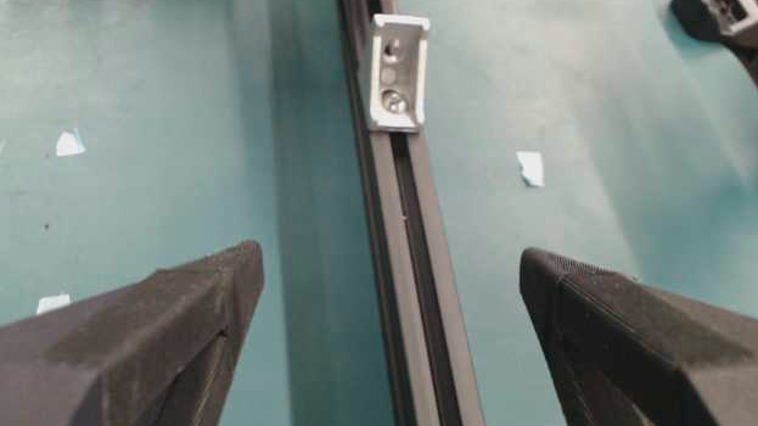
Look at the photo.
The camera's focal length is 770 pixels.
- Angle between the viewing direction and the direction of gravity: 39°
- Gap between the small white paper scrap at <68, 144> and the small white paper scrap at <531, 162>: 6.6 inches
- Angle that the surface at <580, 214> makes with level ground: 0°
